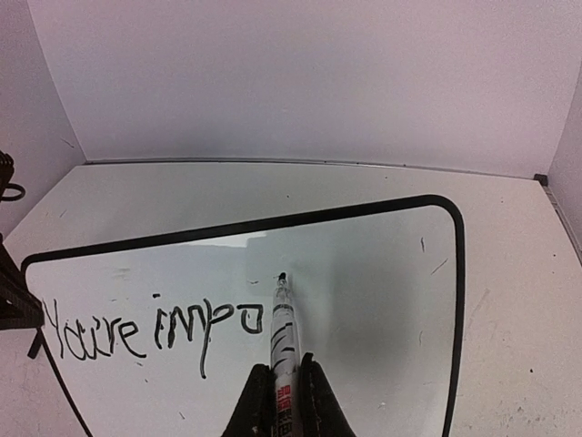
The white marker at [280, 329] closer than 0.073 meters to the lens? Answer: No.
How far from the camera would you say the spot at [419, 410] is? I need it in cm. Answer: About 17.3 centimeters.
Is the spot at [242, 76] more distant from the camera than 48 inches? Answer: No.
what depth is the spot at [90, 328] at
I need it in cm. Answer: About 17.5 centimeters.
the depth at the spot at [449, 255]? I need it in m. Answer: About 0.160 meters.
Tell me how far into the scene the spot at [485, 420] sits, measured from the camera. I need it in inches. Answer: About 8.5 inches.
